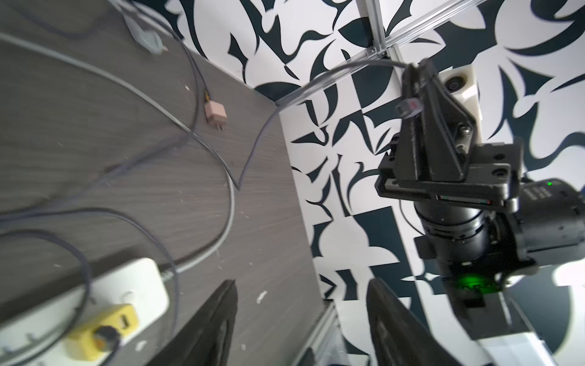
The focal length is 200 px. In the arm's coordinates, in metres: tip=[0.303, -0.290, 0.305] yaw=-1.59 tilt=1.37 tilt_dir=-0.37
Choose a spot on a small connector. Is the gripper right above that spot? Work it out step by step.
Small connector: pixel (409, 108)
Spot straight below the gripper: (89, 325)
Gap right in the picture ≈ 0.015 m
Gap up in the picture ≈ 0.099 m
Picture right, in the arm's axes = (cos(yaw), sin(yaw)) = (cos(-1.59), sin(-1.59)) = (-0.019, -1.000)
Picture up, in the arm's axes = (-sin(yaw), cos(yaw)) = (1.000, -0.019)
Move = gap right × picture right + gap up × picture up = 0.015 × (-0.019, -1.000) + 0.099 × (1.000, -0.019) = (0.099, -0.017) m
Target = tip + move = (0.303, -0.290) + (0.099, -0.017) = (0.402, -0.307) m
Distance to move = √(0.099² + (-0.017)²) = 0.100 m
Lined up (within 0.02 m)? 0.100 ≥ 0.02, so no
